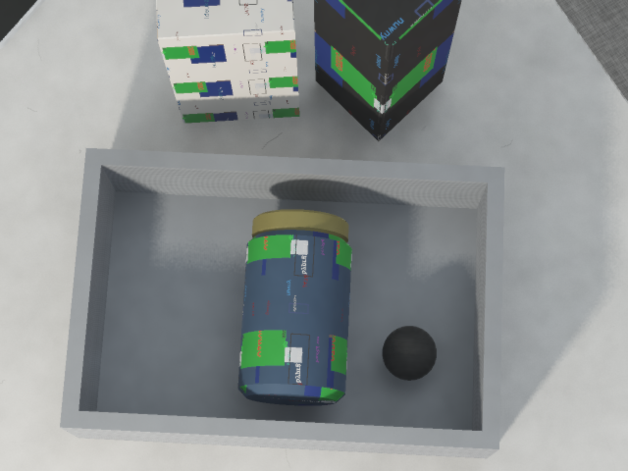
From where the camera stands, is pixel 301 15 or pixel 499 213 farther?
pixel 301 15

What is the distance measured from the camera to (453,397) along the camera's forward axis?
3.328 feet

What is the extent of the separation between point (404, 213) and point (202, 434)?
23.8 cm

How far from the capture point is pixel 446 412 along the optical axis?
1.012 metres

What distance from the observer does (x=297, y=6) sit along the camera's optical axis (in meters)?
1.093

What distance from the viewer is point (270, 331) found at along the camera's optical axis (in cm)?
95.3

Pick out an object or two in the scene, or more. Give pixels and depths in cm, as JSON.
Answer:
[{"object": "jar", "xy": [295, 309], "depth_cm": 95.4}, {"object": "box", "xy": [230, 58], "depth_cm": 94.2}]

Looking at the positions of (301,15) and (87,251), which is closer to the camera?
(87,251)

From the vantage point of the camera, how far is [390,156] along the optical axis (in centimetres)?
106.2

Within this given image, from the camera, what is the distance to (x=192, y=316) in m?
1.031

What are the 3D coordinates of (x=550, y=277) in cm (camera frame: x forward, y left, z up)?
(103.9, -17.9, -3.1)

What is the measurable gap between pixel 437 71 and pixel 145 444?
0.352m

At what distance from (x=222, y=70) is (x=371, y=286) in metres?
0.201

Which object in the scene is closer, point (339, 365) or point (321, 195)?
point (339, 365)

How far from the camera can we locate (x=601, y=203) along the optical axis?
1.052m

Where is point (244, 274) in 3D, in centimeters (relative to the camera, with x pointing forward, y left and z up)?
(103.8, 5.2, -2.9)

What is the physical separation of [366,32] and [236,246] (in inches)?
8.94

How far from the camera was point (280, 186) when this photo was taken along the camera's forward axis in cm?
101.8
